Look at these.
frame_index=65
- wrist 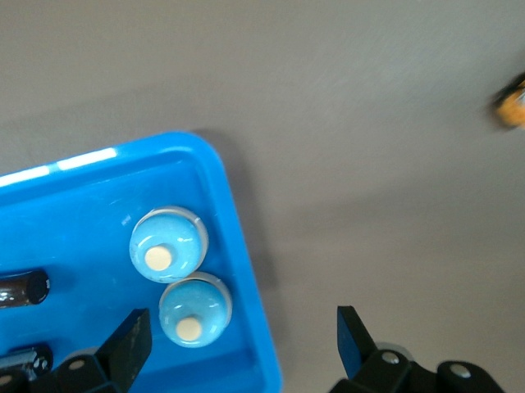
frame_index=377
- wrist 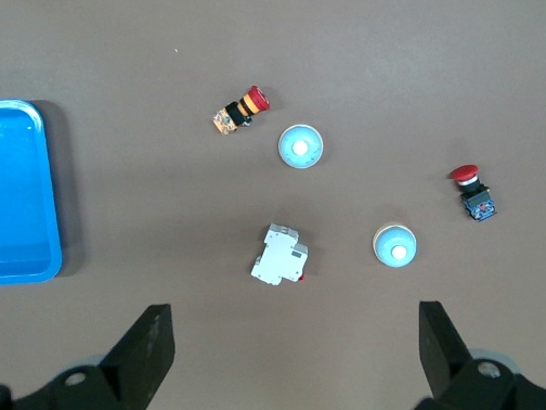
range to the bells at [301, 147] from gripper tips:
431 millimetres
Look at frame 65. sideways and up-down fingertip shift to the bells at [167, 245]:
left 62 millimetres / up 14 millimetres
